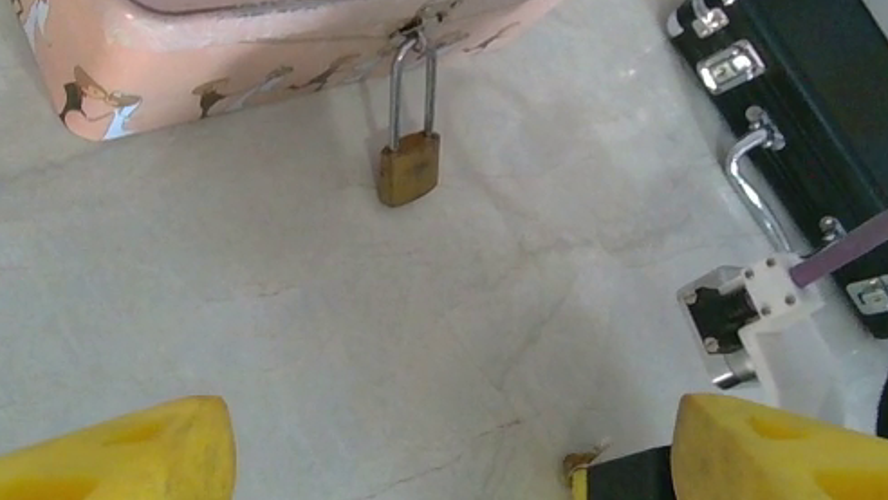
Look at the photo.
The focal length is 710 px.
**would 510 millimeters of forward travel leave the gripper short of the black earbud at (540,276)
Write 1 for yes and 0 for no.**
I can't answer that: there isn't a black earbud in the photo.

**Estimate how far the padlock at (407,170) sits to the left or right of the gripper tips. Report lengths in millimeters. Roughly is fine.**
Left 17 millimeters.

